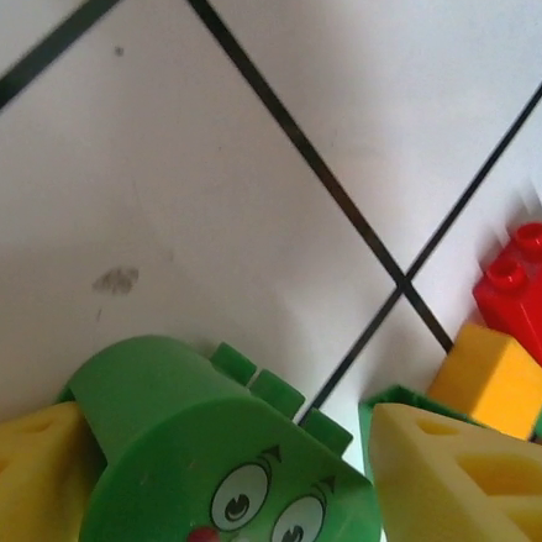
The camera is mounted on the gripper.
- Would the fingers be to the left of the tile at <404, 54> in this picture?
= yes
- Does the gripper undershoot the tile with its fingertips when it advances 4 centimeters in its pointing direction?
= yes
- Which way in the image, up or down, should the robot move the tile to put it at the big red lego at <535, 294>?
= down
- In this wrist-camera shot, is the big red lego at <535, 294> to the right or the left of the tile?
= right
